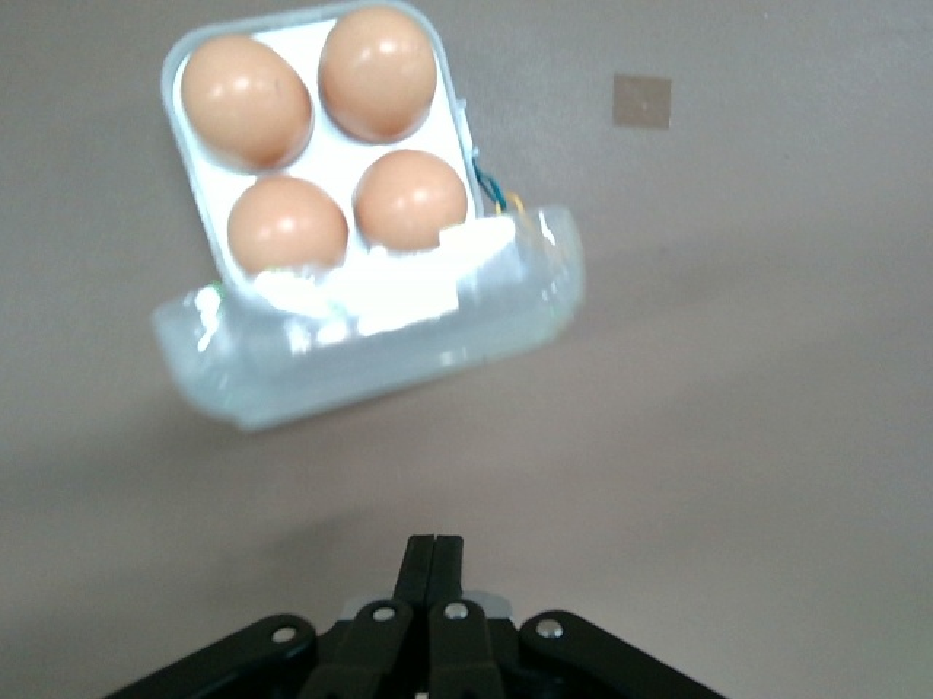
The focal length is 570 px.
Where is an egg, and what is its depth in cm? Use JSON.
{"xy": [376, 73], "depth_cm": 18.0}
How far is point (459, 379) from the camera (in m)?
0.258
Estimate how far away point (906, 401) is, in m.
0.313
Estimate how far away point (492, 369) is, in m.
0.260
